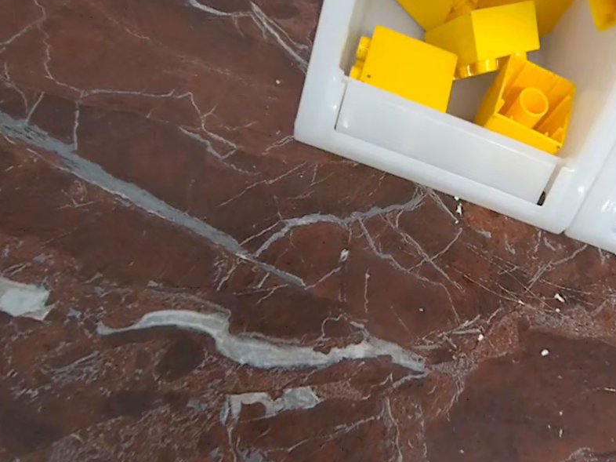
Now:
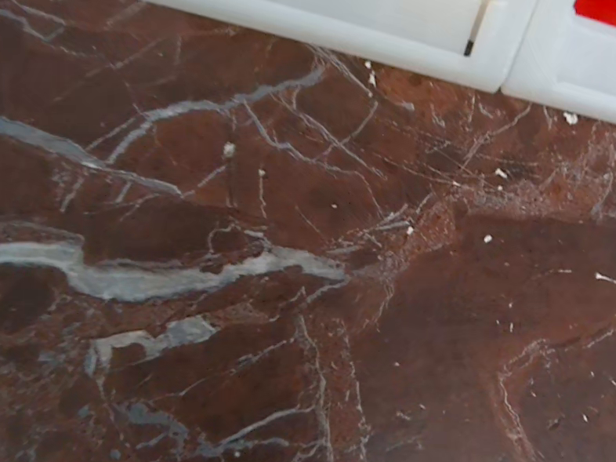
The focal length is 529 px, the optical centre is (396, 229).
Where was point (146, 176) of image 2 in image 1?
[281, 269]
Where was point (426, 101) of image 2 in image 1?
[501, 231]
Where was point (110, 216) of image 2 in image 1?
[251, 298]
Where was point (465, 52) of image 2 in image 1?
[539, 202]
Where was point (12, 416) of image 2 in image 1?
[163, 448]
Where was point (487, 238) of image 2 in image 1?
[544, 351]
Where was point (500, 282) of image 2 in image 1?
[553, 392]
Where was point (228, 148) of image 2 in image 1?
[343, 254]
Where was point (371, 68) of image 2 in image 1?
[459, 201]
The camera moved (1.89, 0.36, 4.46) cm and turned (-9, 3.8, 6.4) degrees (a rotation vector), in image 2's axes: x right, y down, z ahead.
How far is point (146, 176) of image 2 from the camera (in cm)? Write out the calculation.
In image 1: (281, 269)
Lens distortion: small
Without the rotation = (281, 269) rotated by (9, -3.8, -6.4) degrees = (244, 201)
Shift in x = 244 − 146 = 98 px
Pixels from centre = 244 − 396 = -152 px
Depth = (focal length × move right − pixels from centre × move ahead) / shift = (529 × 1.89 − (-152) × 4.46) / 98 = (999.81 − (-677.92)) / 98 = 1677.73 / 98 = 17.1 cm
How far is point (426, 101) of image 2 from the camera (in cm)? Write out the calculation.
In image 1: (501, 231)
Lens distortion: small, but non-square pixels can throw off triangulation
Depth by eye ≈ 20.5 cm
